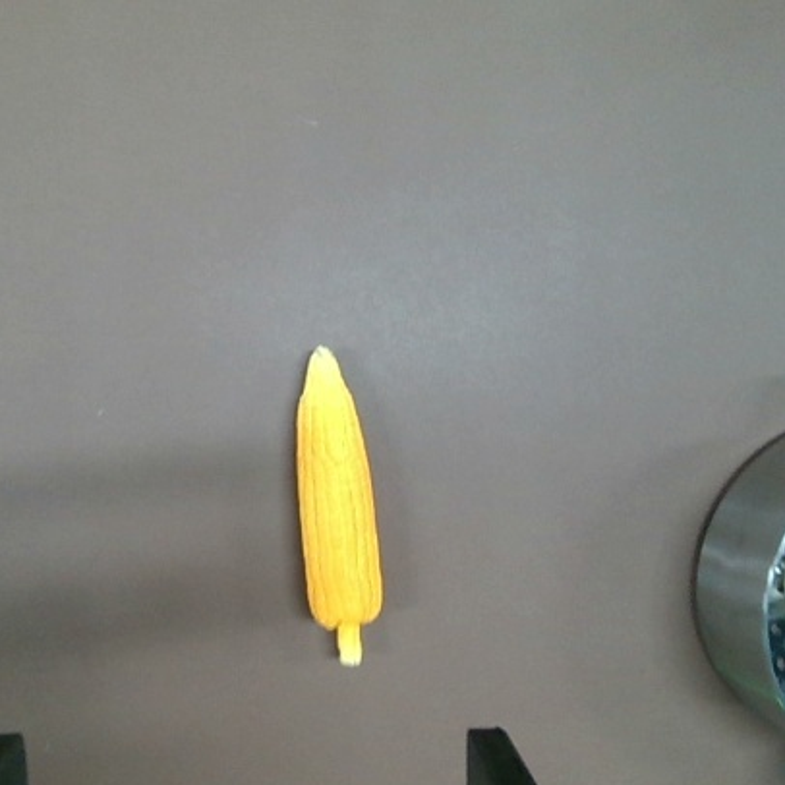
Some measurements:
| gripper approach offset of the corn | 310 mm |
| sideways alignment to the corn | 37 mm to the right |
